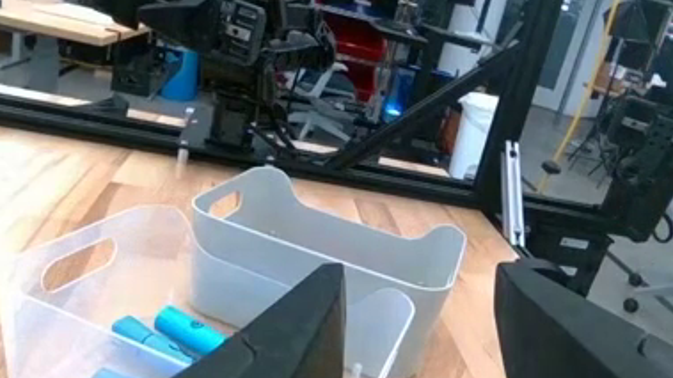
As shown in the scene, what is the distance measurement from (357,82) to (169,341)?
3.56 meters

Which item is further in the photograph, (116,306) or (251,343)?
(116,306)

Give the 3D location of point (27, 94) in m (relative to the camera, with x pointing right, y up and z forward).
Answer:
(-0.418, 0.127, 0.804)

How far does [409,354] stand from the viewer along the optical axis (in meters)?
0.38

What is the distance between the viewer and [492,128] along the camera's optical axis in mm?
791

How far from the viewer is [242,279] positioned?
39.3 centimetres

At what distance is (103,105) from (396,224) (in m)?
0.45

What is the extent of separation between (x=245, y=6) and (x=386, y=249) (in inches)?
10.48

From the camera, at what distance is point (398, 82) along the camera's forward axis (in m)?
3.75

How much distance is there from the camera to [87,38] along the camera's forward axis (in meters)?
1.79

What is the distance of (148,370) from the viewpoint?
0.27 metres

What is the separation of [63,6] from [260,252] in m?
2.12

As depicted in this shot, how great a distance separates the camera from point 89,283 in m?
0.43

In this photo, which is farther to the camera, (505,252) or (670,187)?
(670,187)

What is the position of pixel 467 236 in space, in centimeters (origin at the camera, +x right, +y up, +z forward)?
(16.4, -6.0, 70.9)

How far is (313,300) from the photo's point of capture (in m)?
0.09

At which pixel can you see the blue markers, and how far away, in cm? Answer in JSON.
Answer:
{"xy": [166, 327], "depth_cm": 34.3}

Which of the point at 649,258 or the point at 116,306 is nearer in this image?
the point at 116,306
